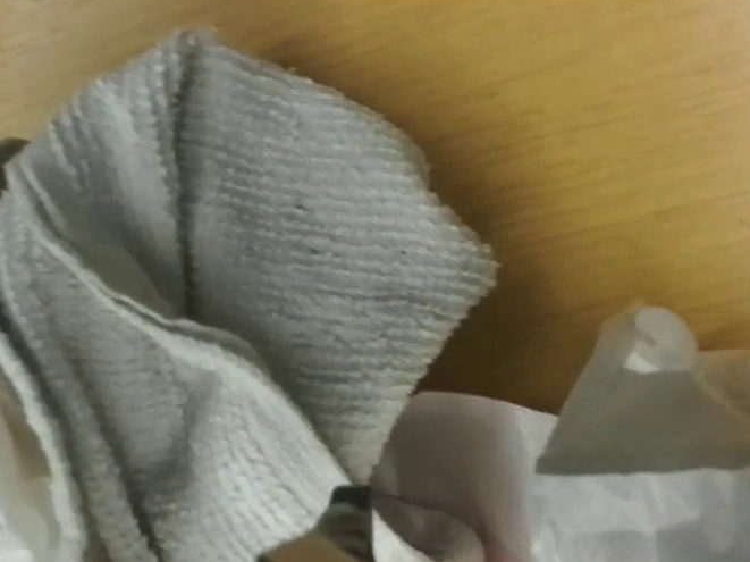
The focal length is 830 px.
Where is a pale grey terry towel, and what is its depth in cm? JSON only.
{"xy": [221, 271], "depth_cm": 24.1}
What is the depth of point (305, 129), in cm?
25.0
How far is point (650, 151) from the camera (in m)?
0.264
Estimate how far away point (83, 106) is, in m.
0.232
